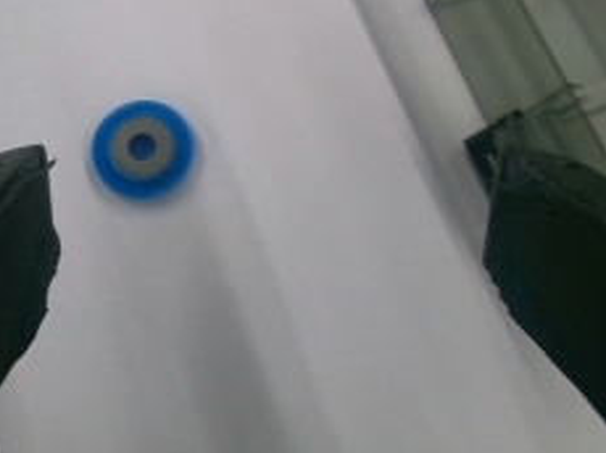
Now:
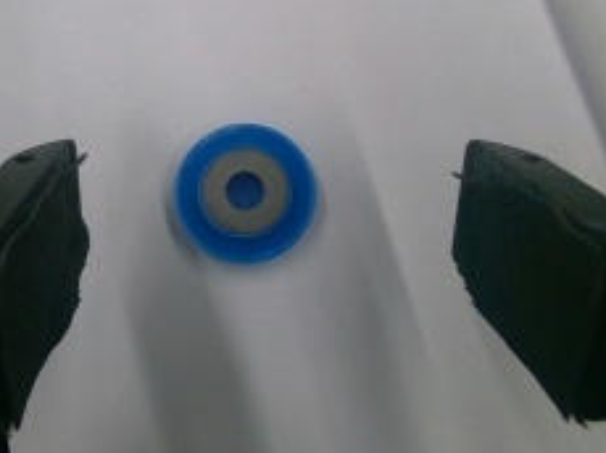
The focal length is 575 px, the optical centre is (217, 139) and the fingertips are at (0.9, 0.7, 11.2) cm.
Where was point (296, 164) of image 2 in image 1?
[178, 126]
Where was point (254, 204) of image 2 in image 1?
[149, 156]
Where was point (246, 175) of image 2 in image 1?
[143, 136]
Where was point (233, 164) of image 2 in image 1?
[133, 129]
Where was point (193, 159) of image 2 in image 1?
[105, 126]
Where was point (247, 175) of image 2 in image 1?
[143, 136]
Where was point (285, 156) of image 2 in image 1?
[170, 121]
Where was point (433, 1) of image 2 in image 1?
[275, 6]
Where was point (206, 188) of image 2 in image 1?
[114, 146]
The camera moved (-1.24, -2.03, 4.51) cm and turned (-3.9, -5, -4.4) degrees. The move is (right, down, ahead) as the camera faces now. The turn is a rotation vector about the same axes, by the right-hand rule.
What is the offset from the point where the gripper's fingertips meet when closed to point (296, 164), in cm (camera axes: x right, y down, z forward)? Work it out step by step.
Match in image 1: (178, 126)
Lens distortion: small
With the camera's turn undone = (178, 126) rotated by (3.9, 5, 4.4) degrees = (231, 86)
Parallax in y = 86 - 164 = -78 px
Pixels from centre = 86 - 139 = -53 px
Depth = (focal length * move down - pixels from centre * move ahead) / parallax = (575 * (-2.03) - (-53) * 4.51) / (-78) = (-1167.25 - (-239.03)) / (-78) = -928.22 / (-78) = 11.9 cm
Right of the camera = (x - centre x) * depth / focal length = (296 - 217) * 11.9 / 575 = 1.6 cm
Down from the camera = (y - centre y) * depth / focal length = (164 - 139) * 11.9 / 575 = 0.5 cm
Offset = (right, down, depth) - fingertips = (1.6, 0.5, 11.9) - (0.9, 0.7, 11.2) = (0.7, -0.2, 0.7) cm
Between the fingers? maybe
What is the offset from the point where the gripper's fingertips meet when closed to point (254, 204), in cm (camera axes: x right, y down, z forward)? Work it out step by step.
Match in image 1: (149, 156)
Lens distortion: small
With the camera's turn undone = (149, 156) rotated by (3.9, 5, 4.4) degrees = (200, 114)
Parallax in y = 114 - 204 = -90 px
Pixels from centre = 114 - 139 = -25 px
Depth = (focal length * move down - pixels from centre * move ahead) / parallax = (575 * (-2.03) - (-25) * 4.51) / (-90) = (-1167.25 - (-112.75)) / (-90) = -1054.5 / (-90) = 11.7 cm
Right of the camera = (x - centre x) * depth / focal length = (254 - 217) * 11.7 / 575 = 0.8 cm
Down from the camera = (y - centre y) * depth / focal length = (204 - 139) * 11.7 / 575 = 1.3 cm
Offset = (right, down, depth) - fingertips = (0.8, 1.3, 11.7) - (0.9, 0.7, 11.2) = (-0.1, 0.6, 0.5) cm
Between the fingers? yes
